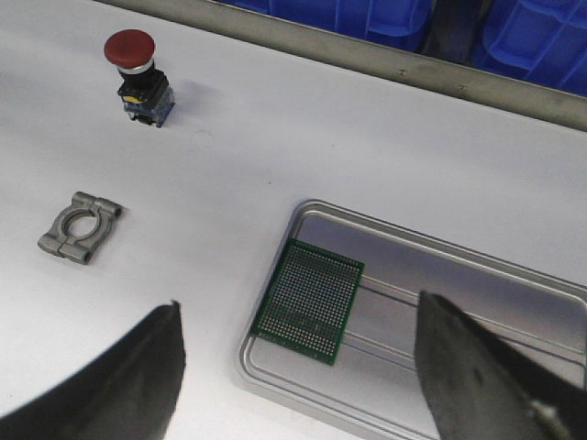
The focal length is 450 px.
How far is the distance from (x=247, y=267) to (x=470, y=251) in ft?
0.541

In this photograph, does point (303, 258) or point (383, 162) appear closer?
point (303, 258)

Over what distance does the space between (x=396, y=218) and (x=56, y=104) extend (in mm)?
311

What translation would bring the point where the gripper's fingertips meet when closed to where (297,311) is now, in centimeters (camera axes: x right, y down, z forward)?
(0.0, 3.9, 19.7)

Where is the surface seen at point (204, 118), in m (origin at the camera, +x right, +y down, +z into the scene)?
(-0.081, -0.081, 0.397)

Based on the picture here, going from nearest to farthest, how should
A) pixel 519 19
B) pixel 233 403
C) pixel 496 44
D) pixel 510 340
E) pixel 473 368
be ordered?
pixel 473 368, pixel 233 403, pixel 510 340, pixel 519 19, pixel 496 44

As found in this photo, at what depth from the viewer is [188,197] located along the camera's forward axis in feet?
1.175

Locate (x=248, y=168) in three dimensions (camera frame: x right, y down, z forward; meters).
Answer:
(-0.041, -0.035, 0.373)

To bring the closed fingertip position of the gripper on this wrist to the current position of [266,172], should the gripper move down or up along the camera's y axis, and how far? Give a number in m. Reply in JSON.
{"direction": "up", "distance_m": 0.063}

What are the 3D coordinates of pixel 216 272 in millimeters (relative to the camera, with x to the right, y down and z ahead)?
(-59, 45, 328)

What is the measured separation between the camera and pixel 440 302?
11.0 centimetres

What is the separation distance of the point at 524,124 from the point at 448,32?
105 mm

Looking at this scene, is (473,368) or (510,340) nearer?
(473,368)

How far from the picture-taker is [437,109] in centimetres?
40.8

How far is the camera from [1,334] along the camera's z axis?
0.302 meters

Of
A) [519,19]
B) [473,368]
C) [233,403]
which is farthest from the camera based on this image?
[519,19]

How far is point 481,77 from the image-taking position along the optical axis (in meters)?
0.388

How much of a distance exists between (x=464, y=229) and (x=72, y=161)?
319 millimetres

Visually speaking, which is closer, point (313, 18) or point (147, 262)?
point (147, 262)

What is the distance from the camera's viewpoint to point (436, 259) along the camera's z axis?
33.4 centimetres

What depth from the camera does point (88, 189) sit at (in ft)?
1.177

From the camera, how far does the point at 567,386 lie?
7.4 cm

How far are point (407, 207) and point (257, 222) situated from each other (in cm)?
12.0

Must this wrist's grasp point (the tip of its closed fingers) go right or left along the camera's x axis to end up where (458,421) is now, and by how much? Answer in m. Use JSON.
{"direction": "right", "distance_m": 0.032}

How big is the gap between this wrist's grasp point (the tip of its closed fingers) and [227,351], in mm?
200

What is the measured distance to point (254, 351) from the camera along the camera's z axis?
30.0cm

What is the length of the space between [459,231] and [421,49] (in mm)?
167
